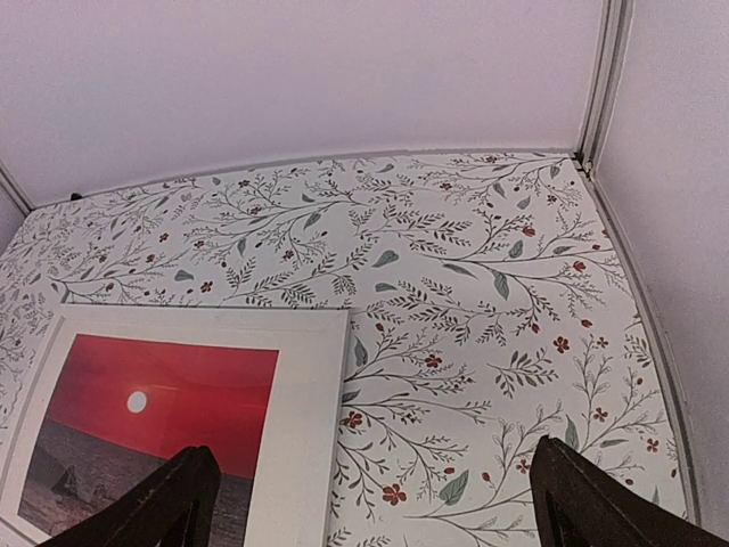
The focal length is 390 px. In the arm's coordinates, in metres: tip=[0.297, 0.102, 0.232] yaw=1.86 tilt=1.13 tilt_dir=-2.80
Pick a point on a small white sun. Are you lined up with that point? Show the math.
Small white sun: pixel (138, 399)
Where the gripper would land if lowered straight down: (406, 516)
Offset right in the image ≈ -0.276 m
Offset up in the image ≈ 0.105 m
Image right, in the arm's axes = (cos(yaw), sin(yaw)) = (cos(1.86), sin(1.86)) = (-0.285, 0.958)
Image up, in the arm's axes = (-sin(yaw), cos(yaw)) = (-0.958, -0.285)
Move = offset right × image right + offset up × image up = -0.276 × (-0.285, 0.958) + 0.105 × (-0.958, -0.285) = (-0.022, -0.294) m
Target = tip + move = (0.297, 0.102) + (-0.022, -0.294) = (0.275, -0.192) m
Distance to move = √((-0.022)² + (-0.294)²) = 0.295 m
Lined up (within 0.02 m)? 0.295 ≥ 0.02, so no
